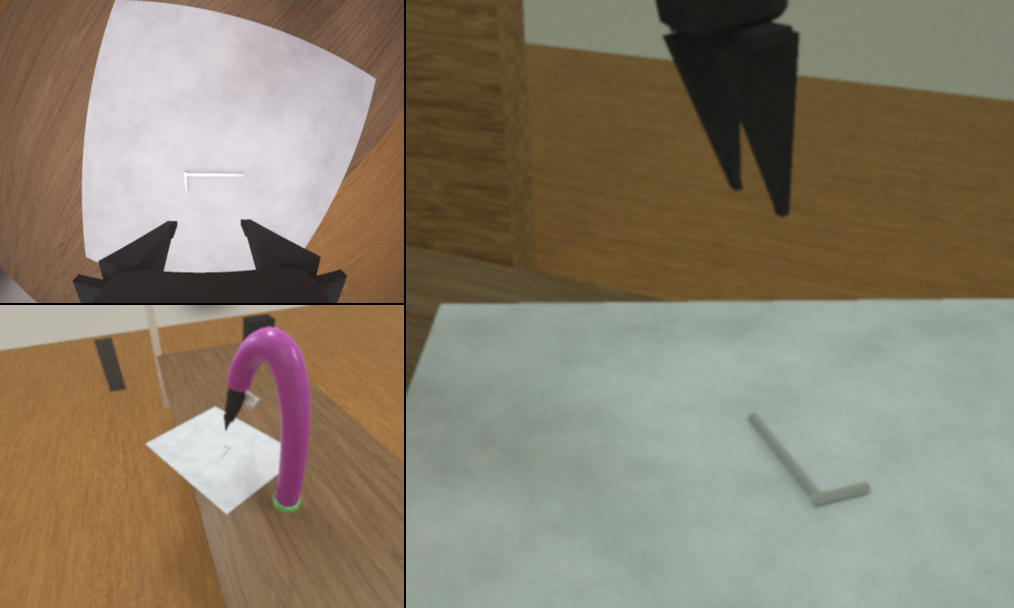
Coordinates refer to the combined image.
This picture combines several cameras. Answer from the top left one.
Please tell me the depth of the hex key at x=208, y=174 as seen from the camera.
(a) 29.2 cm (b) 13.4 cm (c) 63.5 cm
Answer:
a
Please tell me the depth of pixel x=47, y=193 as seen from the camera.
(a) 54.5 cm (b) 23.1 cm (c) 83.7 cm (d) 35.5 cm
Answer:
d
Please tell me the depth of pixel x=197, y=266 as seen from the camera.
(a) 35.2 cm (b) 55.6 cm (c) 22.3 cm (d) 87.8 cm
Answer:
a
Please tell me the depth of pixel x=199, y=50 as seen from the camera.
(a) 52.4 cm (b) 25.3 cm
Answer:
b
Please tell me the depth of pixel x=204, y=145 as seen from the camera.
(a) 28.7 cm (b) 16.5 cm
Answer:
a
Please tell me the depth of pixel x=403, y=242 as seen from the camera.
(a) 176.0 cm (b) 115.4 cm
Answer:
b
